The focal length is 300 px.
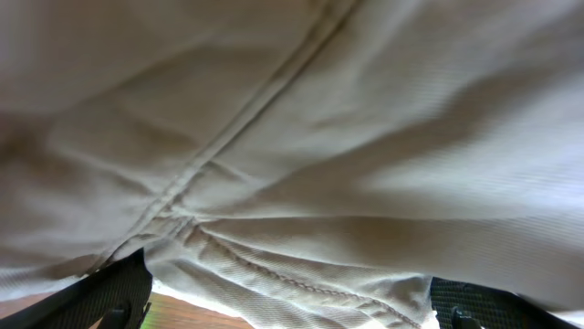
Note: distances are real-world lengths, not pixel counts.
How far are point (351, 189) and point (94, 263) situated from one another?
80mm

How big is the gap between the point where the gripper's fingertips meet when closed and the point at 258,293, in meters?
0.013

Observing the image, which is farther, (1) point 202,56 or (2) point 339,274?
(2) point 339,274

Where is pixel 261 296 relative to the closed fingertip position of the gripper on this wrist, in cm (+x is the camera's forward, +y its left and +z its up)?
(0.0, 0.9, -0.9)

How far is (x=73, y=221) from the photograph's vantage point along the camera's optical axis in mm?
80

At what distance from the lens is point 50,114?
0.229 feet

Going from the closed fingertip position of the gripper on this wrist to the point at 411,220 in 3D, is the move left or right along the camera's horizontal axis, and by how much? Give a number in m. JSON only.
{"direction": "right", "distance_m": 0.032}

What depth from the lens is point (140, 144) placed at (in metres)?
0.072

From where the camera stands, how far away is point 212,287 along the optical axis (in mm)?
92

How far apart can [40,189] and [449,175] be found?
0.334 feet

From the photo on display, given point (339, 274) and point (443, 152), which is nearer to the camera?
point (443, 152)

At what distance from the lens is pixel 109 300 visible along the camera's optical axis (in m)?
0.074

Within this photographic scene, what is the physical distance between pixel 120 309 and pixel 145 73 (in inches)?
2.52

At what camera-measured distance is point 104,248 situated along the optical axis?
3.38 inches

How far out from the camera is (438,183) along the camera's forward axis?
0.227 feet

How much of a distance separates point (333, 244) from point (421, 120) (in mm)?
39

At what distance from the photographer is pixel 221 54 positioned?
0.205 feet

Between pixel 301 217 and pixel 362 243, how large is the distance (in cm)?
1.8

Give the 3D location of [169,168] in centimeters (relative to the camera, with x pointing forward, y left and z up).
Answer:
(7.4, 3.1, -0.1)

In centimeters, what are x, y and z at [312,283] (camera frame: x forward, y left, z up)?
(8.8, -0.6, -3.5)

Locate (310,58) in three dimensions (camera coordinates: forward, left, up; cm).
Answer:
(6.0, -0.4, 2.2)

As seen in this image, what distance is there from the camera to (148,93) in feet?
0.221

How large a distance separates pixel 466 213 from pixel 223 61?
0.069 meters
